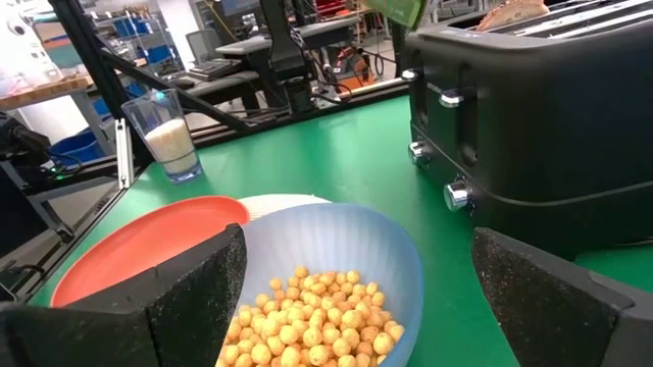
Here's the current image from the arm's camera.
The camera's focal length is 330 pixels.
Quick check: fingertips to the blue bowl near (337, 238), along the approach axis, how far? approx. 5.8 inches
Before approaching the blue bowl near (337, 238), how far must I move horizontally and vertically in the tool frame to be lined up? left 0.1 inches, then down 3.3 inches
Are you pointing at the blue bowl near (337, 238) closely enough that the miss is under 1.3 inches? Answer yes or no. no
